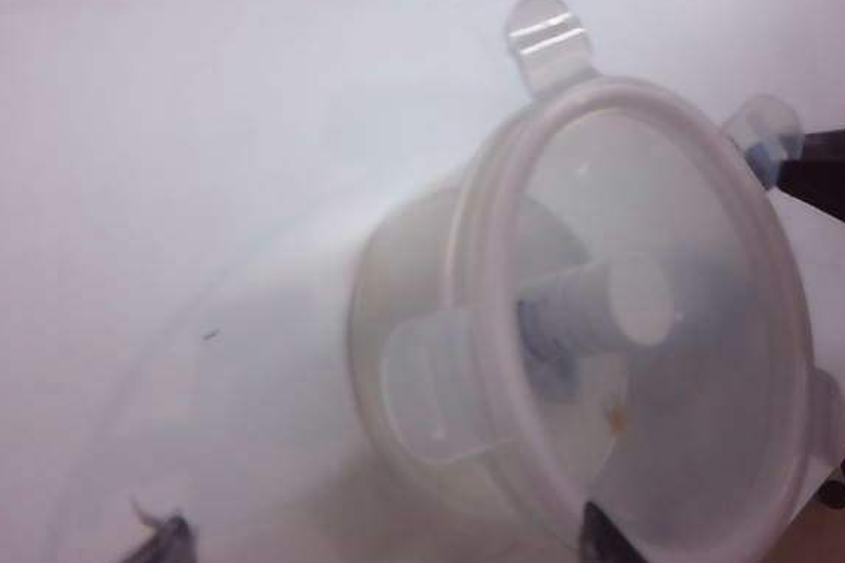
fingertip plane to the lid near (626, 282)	5.0 inches
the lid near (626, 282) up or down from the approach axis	down
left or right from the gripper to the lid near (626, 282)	right
